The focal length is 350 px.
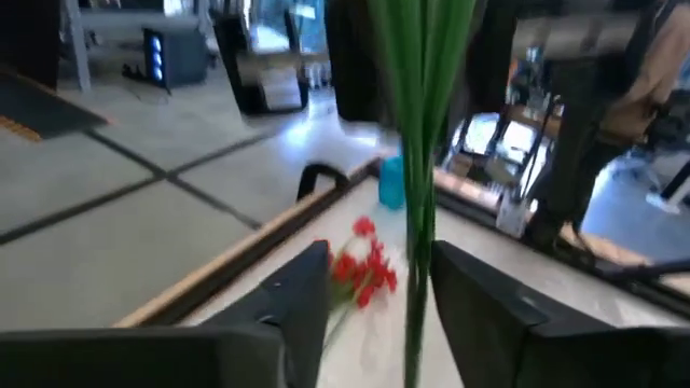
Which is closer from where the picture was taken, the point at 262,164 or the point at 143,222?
the point at 143,222

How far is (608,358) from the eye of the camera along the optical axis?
0.042 meters

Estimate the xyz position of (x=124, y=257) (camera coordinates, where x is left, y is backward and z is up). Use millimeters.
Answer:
(955, -1475, -254)

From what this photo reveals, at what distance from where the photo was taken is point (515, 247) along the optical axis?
662 millimetres

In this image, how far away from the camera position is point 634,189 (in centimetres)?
367.9

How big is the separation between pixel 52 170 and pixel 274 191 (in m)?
1.167

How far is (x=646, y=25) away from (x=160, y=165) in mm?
2343

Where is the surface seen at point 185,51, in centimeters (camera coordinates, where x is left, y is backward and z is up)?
(146.7, -312.7, 132.1)

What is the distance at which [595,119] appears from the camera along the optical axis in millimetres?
480

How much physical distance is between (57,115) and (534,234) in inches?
113.53

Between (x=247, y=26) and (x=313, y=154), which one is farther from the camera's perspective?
(x=313, y=154)

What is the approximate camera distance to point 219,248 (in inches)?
65.03

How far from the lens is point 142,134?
7.773 ft

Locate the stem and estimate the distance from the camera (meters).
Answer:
(424, 215), 0.099 meters

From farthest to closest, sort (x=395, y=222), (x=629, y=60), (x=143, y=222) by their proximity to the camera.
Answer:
(x=143, y=222) → (x=395, y=222) → (x=629, y=60)

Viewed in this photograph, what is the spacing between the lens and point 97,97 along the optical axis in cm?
266.3

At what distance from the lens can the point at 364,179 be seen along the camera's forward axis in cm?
75.0

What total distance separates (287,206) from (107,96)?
1.877m
